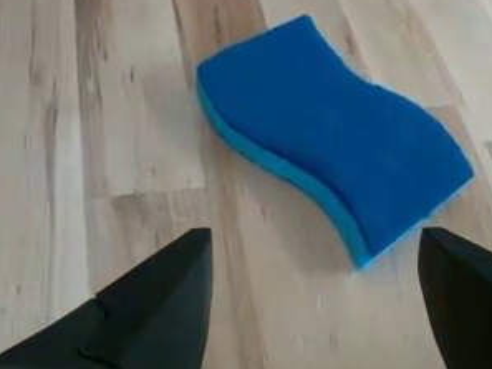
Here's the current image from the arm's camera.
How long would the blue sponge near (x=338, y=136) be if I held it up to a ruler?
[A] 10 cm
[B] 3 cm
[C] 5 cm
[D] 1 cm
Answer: A
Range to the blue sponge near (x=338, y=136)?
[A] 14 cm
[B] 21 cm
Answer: B
